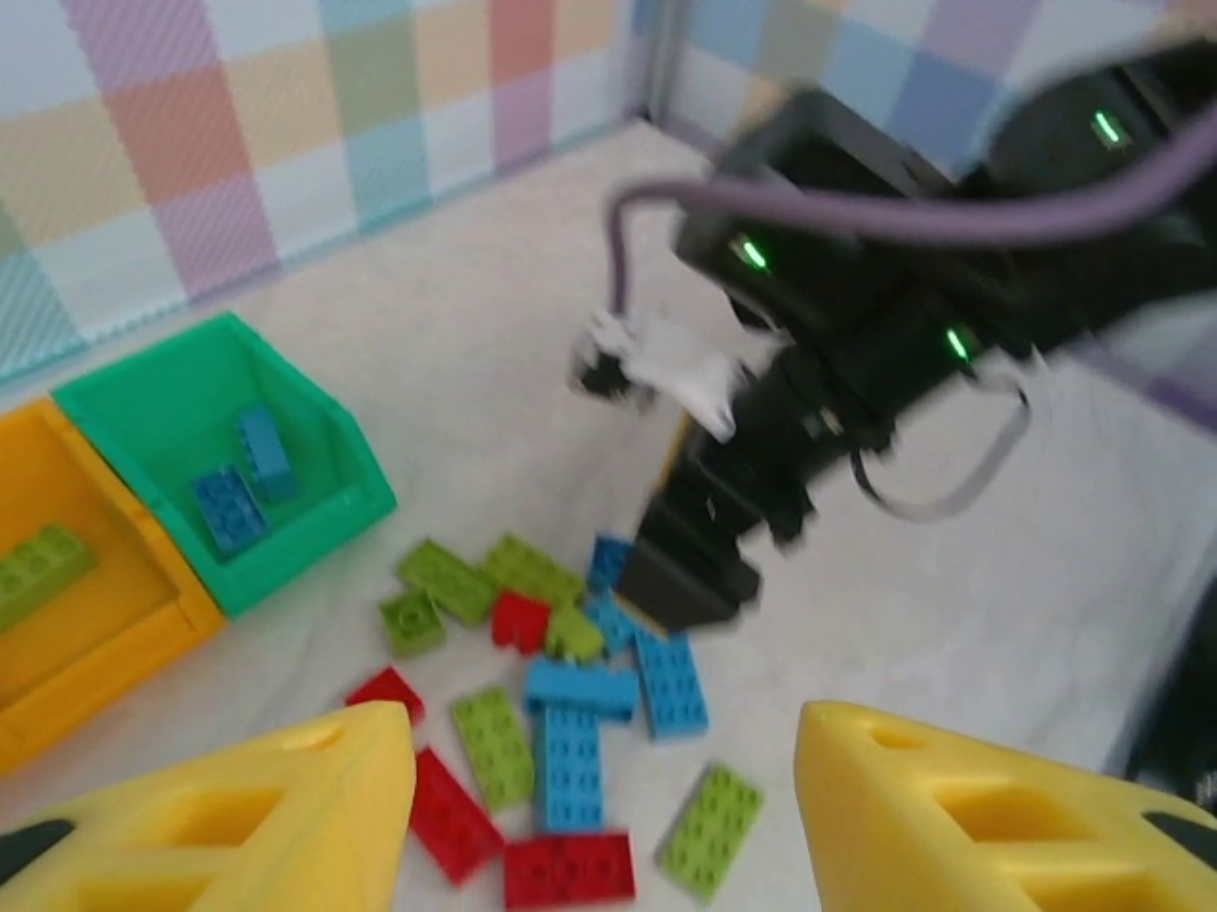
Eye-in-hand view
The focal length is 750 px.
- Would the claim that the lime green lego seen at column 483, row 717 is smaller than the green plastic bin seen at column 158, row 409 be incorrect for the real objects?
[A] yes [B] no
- [B] no
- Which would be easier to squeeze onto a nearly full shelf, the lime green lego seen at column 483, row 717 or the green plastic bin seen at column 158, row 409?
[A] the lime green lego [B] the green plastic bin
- [A] the lime green lego
